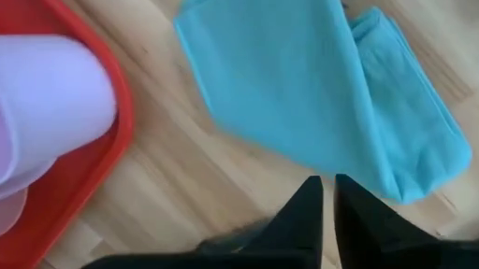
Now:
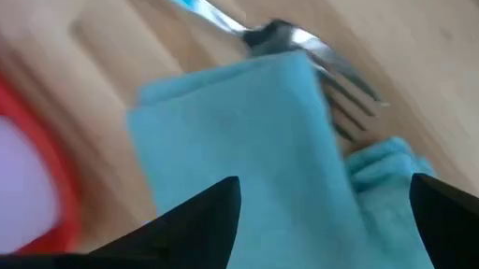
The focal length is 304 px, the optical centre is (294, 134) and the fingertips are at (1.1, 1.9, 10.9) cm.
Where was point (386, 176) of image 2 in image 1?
[369, 30]
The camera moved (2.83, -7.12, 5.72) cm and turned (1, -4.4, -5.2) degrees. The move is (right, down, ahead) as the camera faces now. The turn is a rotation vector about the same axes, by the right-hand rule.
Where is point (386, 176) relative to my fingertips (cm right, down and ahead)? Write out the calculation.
In image 1: (369, 30)
Lens distortion: small
With the camera's turn undone = (369, 30) rotated by (-1, 4.4, 5.2) degrees = (403, 42)
Shift in y = 42 - 176 = -134 px
Pixels from centre = 42 - 134 = -92 px
Depth = (focal length · move down - pixels from centre · move ahead) / shift = (304 · (-7.12) - (-92) · 5.72) / (-134) = (-2164.48 - (-526.24)) / (-134) = -1638.24 / (-134) = 12.2 cm
Right of the camera = (x - centre x) · depth / focal length = (386 - 294) · 12.2 / 304 = 3.7 cm
Down from the camera = (y - centre y) · depth / focal length = (176 - 134) · 12.2 / 304 = 1.7 cm
From the fingertips = (right, down, depth) - fingertips = (3.7, 1.7, 12.2) - (1.1, 1.9, 10.9) = (2.6, -0.2, 1.3) cm
Between the fingers? maybe
